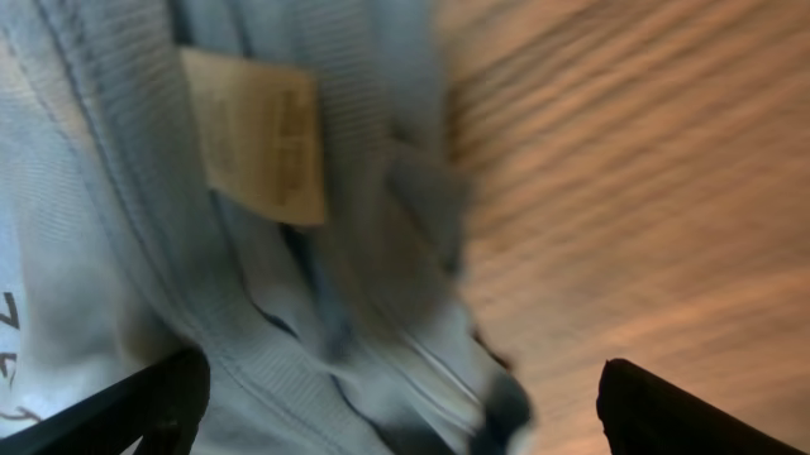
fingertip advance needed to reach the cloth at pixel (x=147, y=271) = 1.8cm.
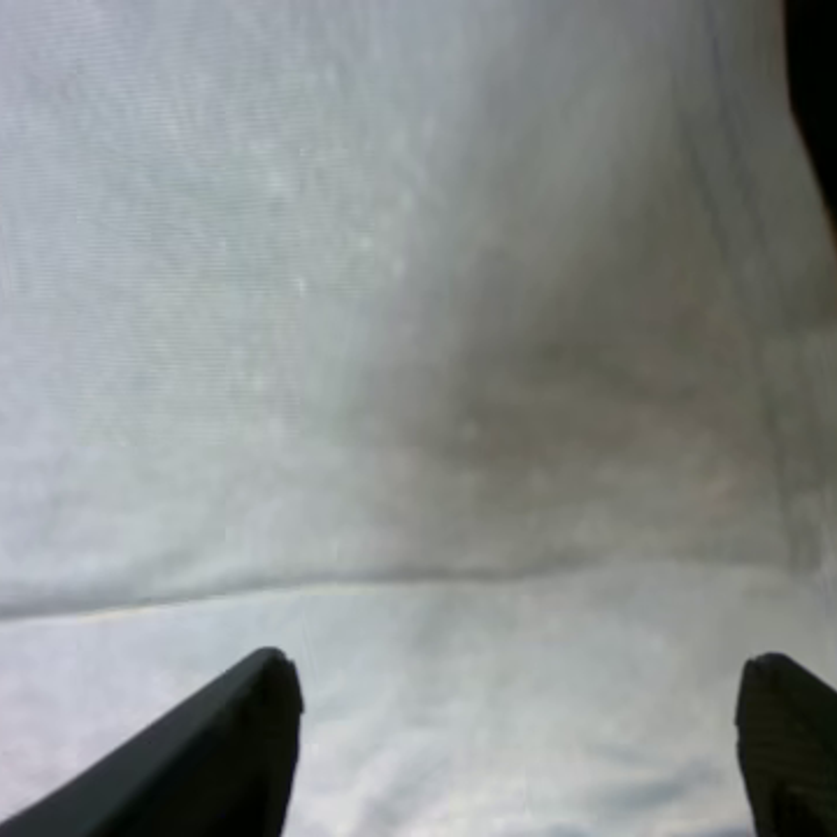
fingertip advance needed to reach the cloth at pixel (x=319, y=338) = 6.5cm.
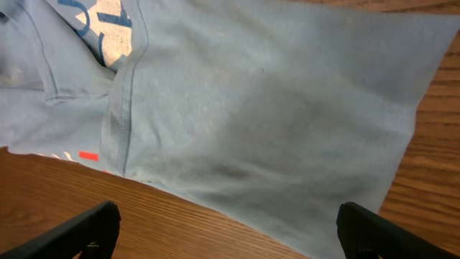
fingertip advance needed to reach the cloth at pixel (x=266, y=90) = 10.8cm.
